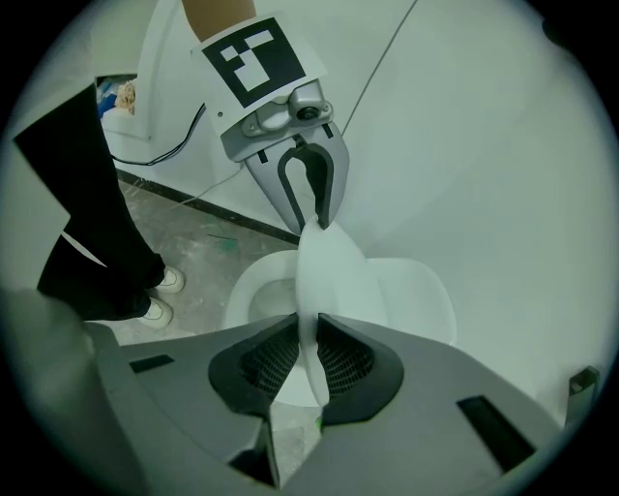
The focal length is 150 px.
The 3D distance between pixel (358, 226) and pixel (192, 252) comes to 36.3in.
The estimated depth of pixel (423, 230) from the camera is 28.0in.
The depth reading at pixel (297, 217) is 6.1in.
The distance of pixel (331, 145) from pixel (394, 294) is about 18.4in.
